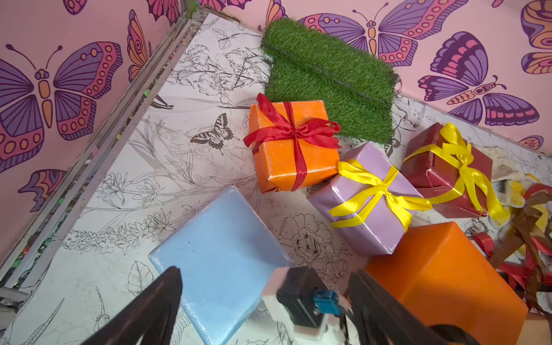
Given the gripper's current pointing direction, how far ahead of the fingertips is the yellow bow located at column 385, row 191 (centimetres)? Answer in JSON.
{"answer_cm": 20.1}

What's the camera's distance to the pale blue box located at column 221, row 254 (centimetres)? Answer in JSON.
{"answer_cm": 24.3}

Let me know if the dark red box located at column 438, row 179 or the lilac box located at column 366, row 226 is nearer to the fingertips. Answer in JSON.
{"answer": "lilac box"}

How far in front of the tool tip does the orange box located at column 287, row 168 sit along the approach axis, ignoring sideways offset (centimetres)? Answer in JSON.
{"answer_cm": 20.7}

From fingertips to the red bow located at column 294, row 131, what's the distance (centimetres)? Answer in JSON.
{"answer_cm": 25.5}

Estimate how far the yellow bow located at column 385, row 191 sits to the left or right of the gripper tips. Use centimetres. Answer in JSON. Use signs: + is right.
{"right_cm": 19.2}

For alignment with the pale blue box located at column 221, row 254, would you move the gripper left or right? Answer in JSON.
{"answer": "left"}

